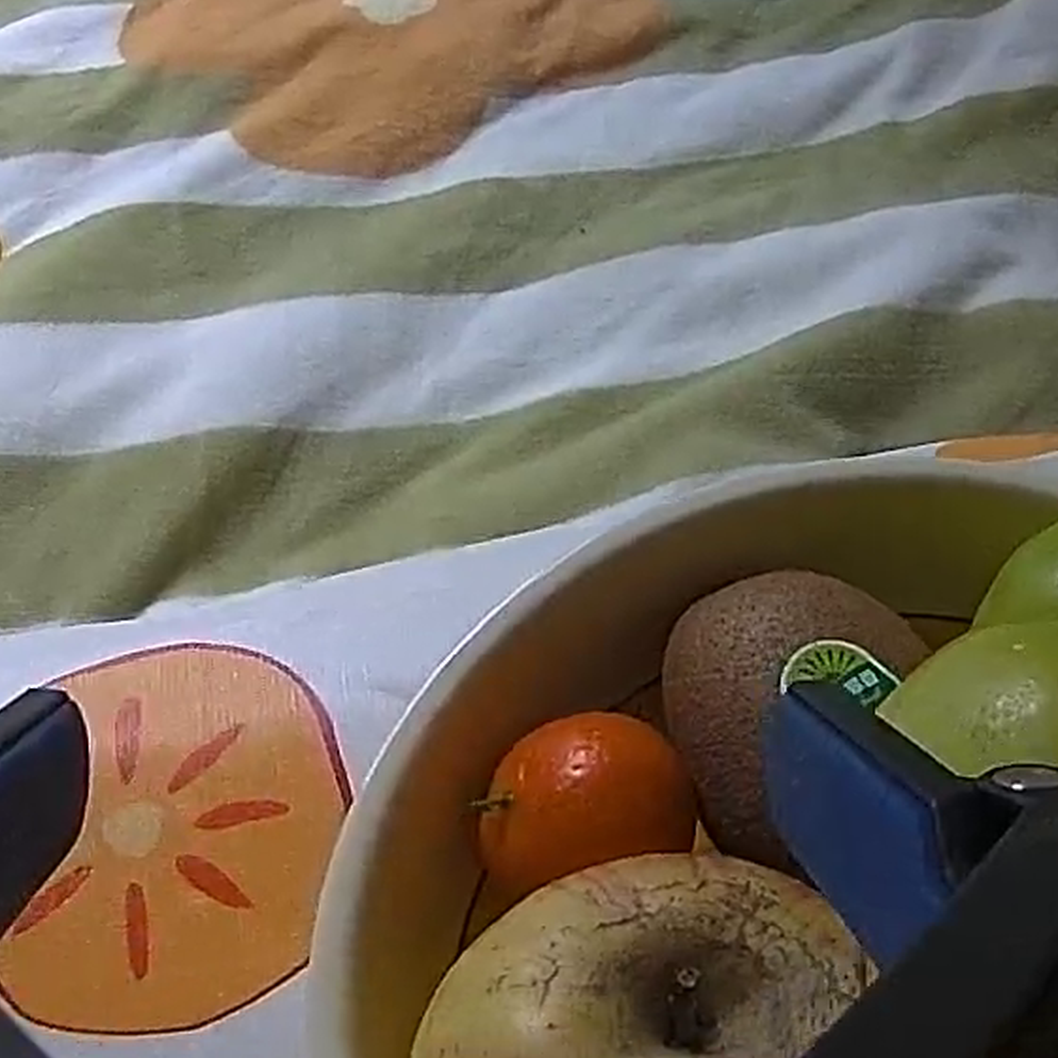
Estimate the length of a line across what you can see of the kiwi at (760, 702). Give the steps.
Physical size ≈ 4.5 cm
Edge pixels: (700, 801), (836, 579)
Apparent size = sqrt((836 - 700)^2 + (801 - 579)^2) = 260 px
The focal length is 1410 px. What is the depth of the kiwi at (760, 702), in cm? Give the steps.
Depth = focal length * physical size / apparent size = 1410 * 4.5 / 260 = 24.4 cm
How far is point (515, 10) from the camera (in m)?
0.749
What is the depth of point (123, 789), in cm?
26.2
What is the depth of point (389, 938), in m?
0.210
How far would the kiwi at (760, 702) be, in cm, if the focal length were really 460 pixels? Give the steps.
Depth = focal length * physical size / apparent size = 460 * 4.5 / 260 = 8.0 cm
